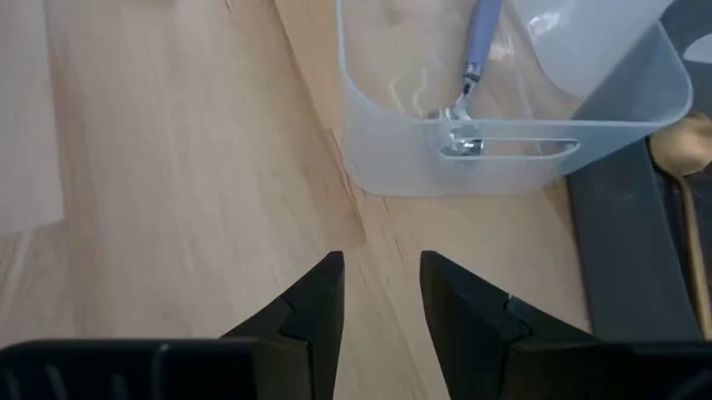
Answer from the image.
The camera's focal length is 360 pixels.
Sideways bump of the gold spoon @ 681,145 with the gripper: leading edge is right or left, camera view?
Right.
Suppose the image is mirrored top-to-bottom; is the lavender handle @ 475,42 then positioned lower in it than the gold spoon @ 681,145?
Yes.
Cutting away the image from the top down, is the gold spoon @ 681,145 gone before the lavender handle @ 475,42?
No.
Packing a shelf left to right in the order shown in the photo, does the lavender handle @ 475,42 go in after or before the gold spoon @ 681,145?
Before.
